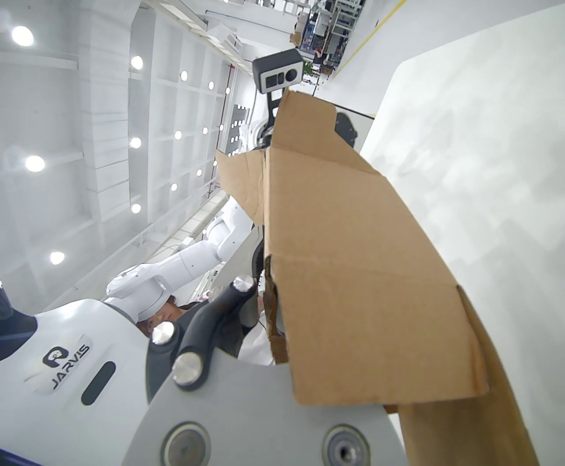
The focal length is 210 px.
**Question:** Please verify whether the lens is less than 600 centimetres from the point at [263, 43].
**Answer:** yes

